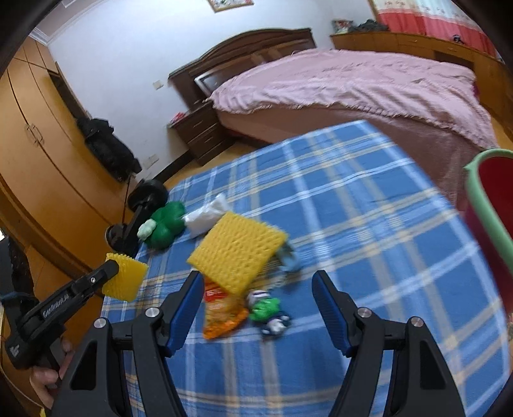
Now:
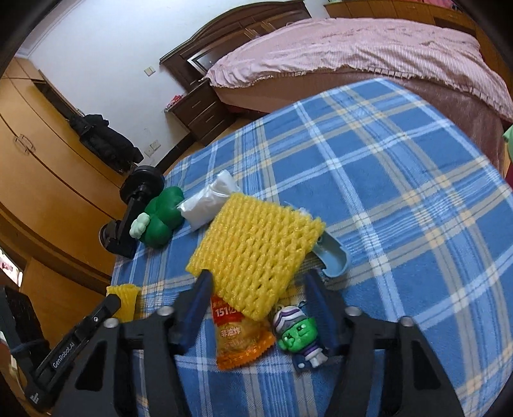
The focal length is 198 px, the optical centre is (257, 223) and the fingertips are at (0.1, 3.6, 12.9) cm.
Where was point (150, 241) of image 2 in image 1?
[154, 243]
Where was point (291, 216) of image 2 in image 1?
[264, 229]
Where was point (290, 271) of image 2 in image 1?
[259, 263]
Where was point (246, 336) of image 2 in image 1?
[227, 310]
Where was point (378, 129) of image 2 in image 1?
[344, 168]
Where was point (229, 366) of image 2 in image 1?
[213, 335]
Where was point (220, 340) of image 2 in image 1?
[207, 313]
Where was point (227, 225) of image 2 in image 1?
[221, 232]
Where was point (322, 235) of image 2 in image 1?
[285, 242]
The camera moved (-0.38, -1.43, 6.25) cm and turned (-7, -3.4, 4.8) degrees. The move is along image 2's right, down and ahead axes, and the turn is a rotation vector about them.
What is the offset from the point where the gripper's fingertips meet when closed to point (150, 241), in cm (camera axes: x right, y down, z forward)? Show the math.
In image 1: (154, 243)
Lens distortion: significant, but it mostly cancels in the depth
With the camera's turn undone = (154, 243) rotated by (7, 3.4, -4.8) degrees = (170, 226)
Disparity in x = 170 - 150 = 20 px
Pixels from centre = 170 - 257 = -87 px
Depth = (focal length · move right - pixels from centre · move ahead) / disparity = (198 · (-0.38) - (-87) · 6.25) / 20 = (-75.24 - (-543.75)) / 20 = 468.51 / 20 = 23.4 cm
Right of the camera ≈ -14.2 cm
Down from the camera ≈ 2.5 cm
From the fingertips = (right, down, depth) - fingertips = (-14.2, 2.5, 23.4) - (0.1, 3.6, 12.9) = (-14.3, -1.1, 10.5) cm
Between the fingers? no
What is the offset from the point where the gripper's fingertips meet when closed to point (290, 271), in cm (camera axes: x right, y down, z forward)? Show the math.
In image 1: (259, 263)
Lens distortion: small
With the camera's turn undone = (259, 263) rotated by (7, 3.4, -4.8) degrees = (273, 238)
Disparity in y = 238 - 271 = -33 px
Pixels from centre = 238 - 223 = 15 px
Depth = (focal length · move down - pixels from centre · move ahead) / disparity = (198 · (-1.43) - 15 · 6.25) / (-33) = (-283.14 - 93.75) / (-33) = -376.89 / (-33) = 11.4 cm
Right of the camera = (x - centre x) · depth / focal length = (290 - 257) · 11.4 / 198 = 1.9 cm
Down from the camera = (y - centre y) · depth / focal length = (271 - 223) · 11.4 / 198 = 2.8 cm
From the fingertips = (right, down, depth) - fingertips = (1.9, 2.8, 11.4) - (0.1, 3.6, 12.9) = (1.8, -0.8, -1.5) cm
Between the fingers? maybe
